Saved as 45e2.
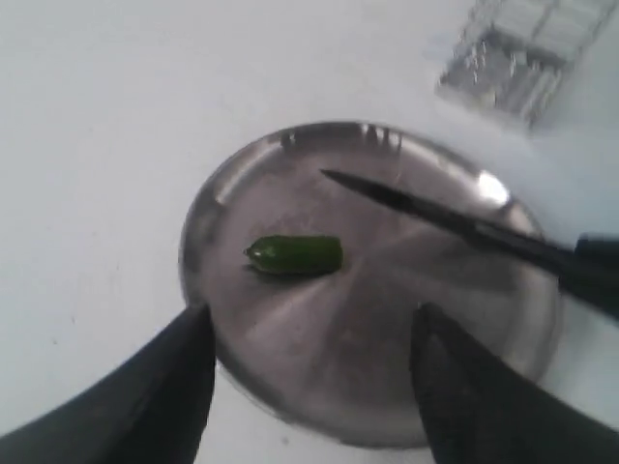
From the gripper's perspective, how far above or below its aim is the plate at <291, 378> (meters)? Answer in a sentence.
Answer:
The plate at <291, 378> is 0.118 metres down.
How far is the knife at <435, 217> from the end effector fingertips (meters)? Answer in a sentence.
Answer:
That's about 0.257 metres.
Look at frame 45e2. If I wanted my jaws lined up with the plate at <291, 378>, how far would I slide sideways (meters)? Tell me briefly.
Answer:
Just about 0.011 metres left.
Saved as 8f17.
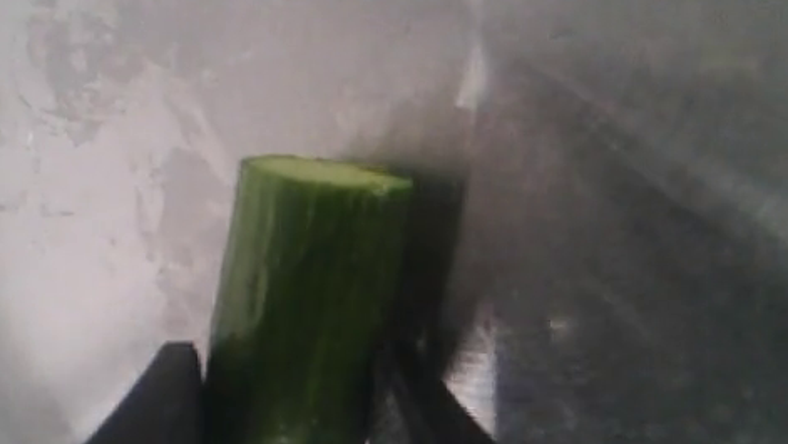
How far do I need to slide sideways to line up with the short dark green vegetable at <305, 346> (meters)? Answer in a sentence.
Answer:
That's 0.002 metres right.
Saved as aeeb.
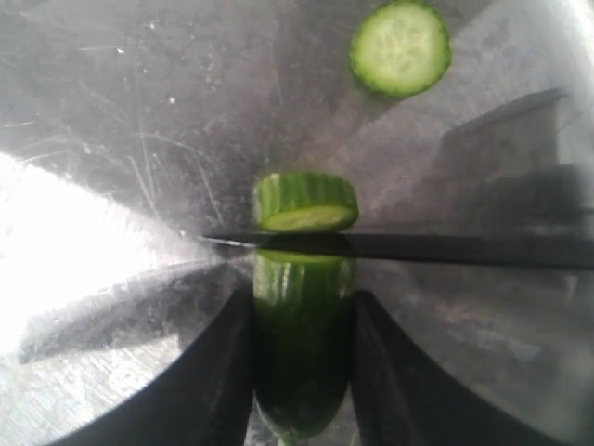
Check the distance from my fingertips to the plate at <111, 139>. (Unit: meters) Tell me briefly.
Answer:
About 0.067 metres.
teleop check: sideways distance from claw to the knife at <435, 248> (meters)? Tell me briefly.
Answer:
Approximately 0.037 metres right.
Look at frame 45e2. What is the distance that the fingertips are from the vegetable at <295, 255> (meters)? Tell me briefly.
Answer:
Something like 0.185 metres.
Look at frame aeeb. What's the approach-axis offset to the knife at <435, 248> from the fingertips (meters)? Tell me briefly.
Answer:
0.014 metres.
